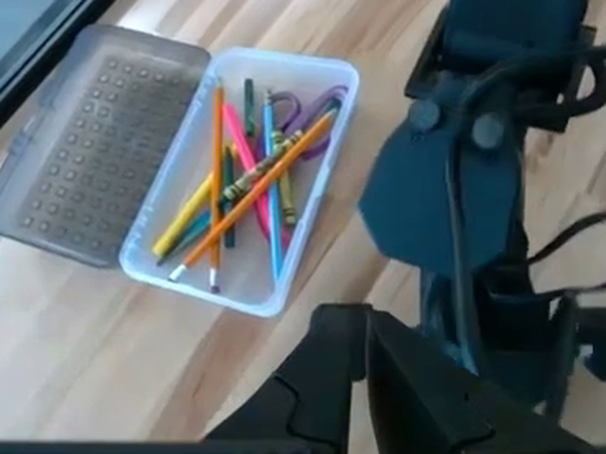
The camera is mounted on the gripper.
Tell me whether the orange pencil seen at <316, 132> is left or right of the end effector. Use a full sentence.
To center on the orange pencil seen at <316, 132>, the arm must translate left.

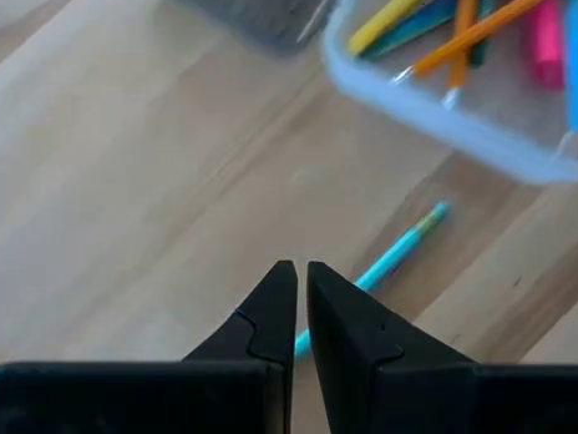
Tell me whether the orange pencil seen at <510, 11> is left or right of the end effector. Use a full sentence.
To center on the orange pencil seen at <510, 11>, the arm must translate right.

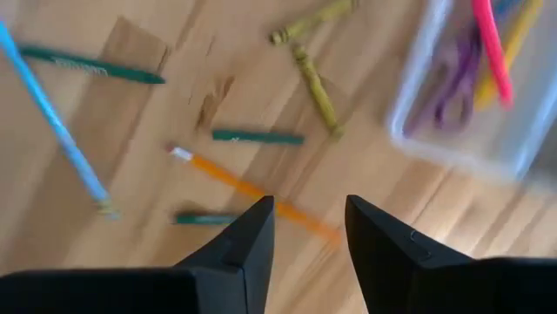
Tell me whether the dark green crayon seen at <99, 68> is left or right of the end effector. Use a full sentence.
To center on the dark green crayon seen at <99, 68>, the arm must translate left.

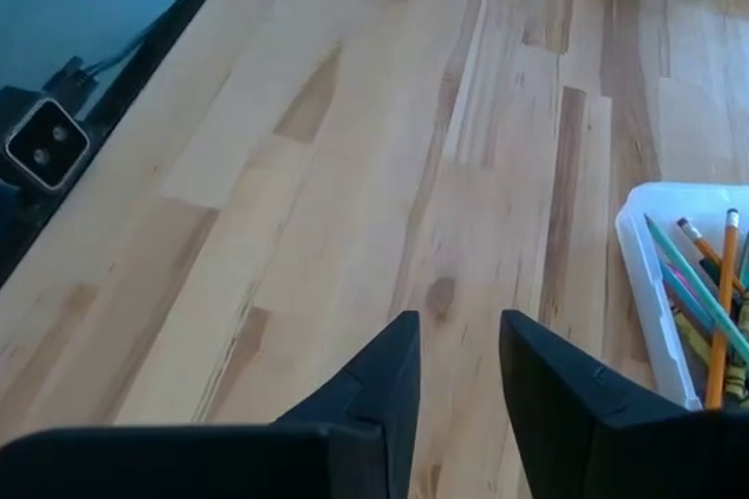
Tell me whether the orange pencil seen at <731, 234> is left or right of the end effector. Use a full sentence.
To center on the orange pencil seen at <731, 234>, the arm must translate right.

